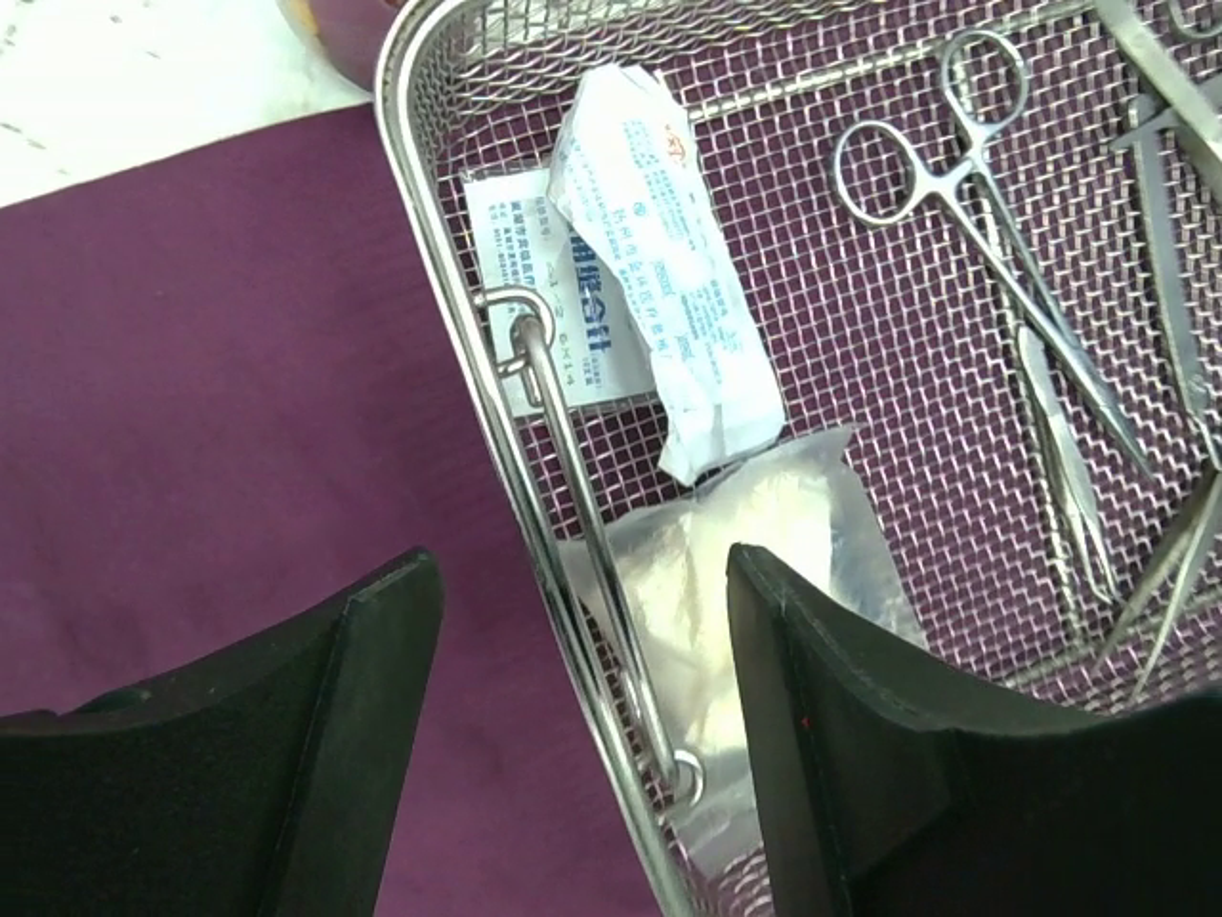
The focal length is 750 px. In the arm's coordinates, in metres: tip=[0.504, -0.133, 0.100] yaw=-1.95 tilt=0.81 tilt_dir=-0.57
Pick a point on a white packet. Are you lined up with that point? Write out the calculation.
White packet: pixel (631, 190)
Spot straight below the gripper: (543, 511)
Offset right in the picture ≈ 0.024 m
Offset up in the picture ≈ 0.091 m
Picture right, in the arm's axes = (cos(yaw), sin(yaw)) = (cos(-1.95), sin(-1.95)) = (-0.370, -0.929)
Picture up, in the arm's axes = (-sin(yaw), cos(yaw)) = (0.929, -0.370)
Move = offset right × picture right + offset up × picture up = 0.024 × (-0.370, -0.929) + 0.091 × (0.929, -0.370) = (0.076, -0.056) m
New position = tip + move = (0.504, -0.133) + (0.076, -0.056) = (0.580, -0.189) m
Distance to move = √(0.076² + (-0.056)²) = 0.094 m
Lined up (within 0.02 m)? 0.094 ≥ 0.02, so no
